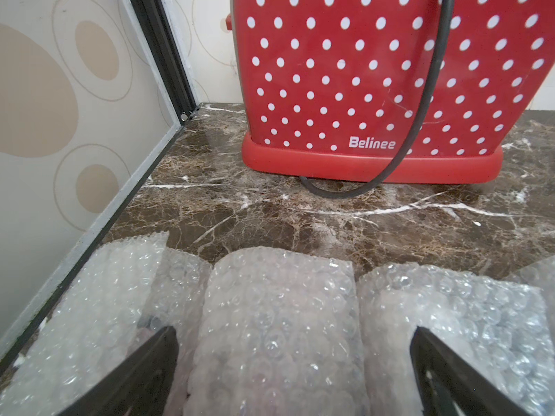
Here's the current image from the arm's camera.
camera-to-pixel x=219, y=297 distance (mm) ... 118
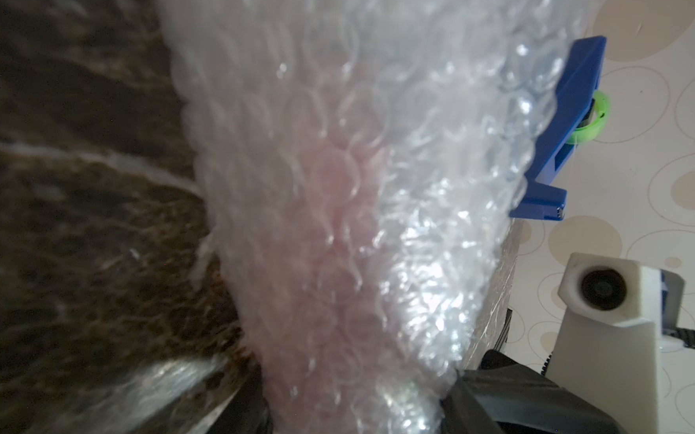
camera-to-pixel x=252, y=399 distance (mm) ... 74
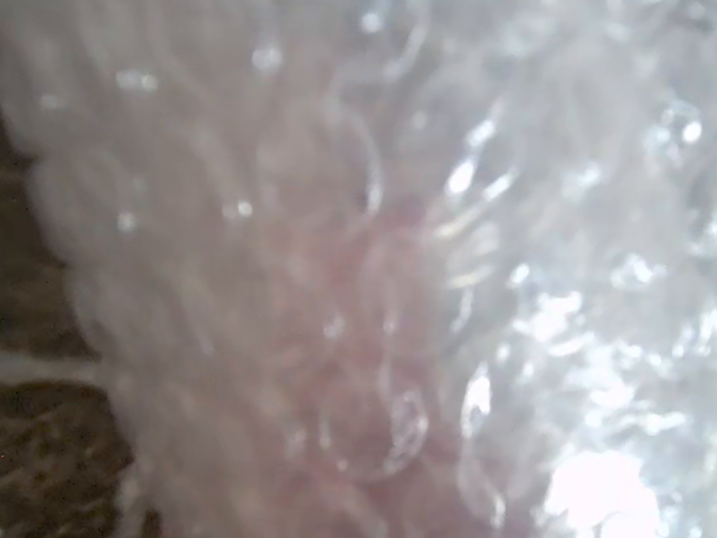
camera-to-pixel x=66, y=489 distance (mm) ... 87
